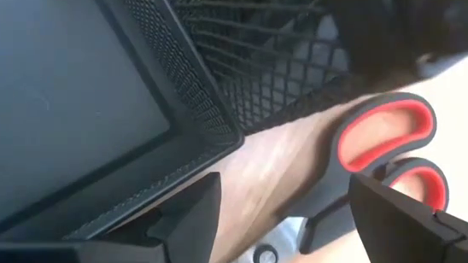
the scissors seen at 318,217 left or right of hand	right
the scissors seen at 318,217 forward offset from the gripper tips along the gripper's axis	0.009 metres
